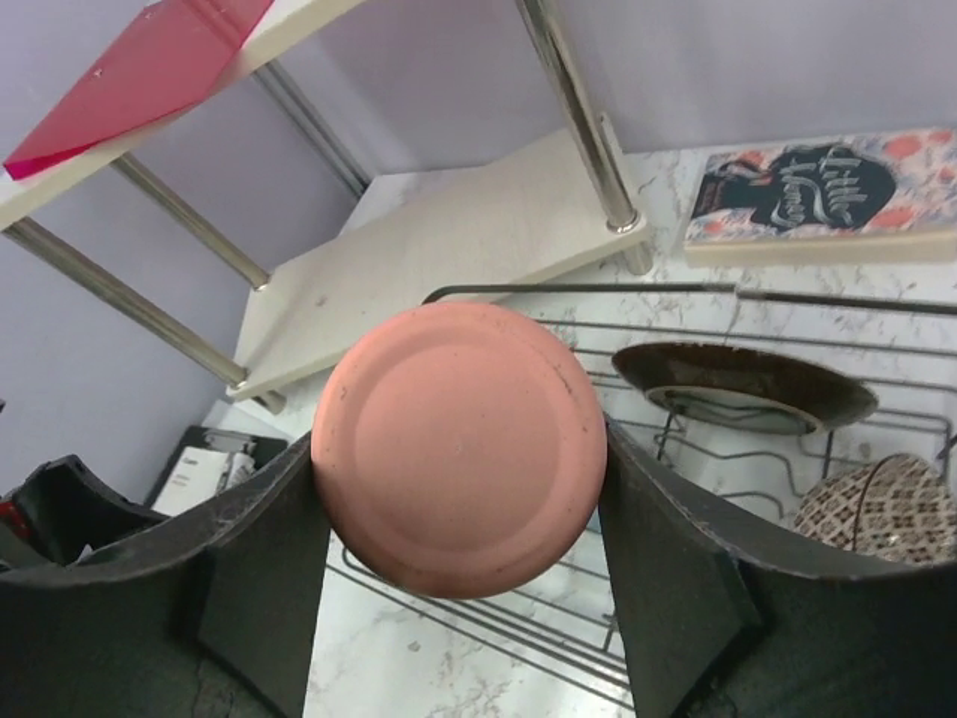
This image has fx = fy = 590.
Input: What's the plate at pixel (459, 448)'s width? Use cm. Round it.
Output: 6 cm.
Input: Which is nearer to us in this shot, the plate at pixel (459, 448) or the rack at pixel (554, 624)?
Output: The plate.
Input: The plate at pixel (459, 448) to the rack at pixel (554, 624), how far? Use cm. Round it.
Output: 37 cm.
